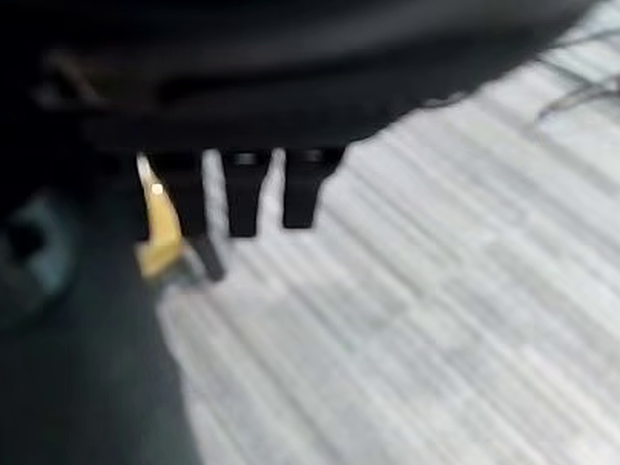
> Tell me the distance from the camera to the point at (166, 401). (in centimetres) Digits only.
9.3
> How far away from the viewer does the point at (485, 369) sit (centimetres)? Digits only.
56.8
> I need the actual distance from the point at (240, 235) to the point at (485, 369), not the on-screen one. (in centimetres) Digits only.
51.0
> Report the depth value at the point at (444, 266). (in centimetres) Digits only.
62.1
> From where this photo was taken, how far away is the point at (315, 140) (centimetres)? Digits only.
7.3
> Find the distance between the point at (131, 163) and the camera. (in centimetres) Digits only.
8.1
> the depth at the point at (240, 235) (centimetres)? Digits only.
13.5
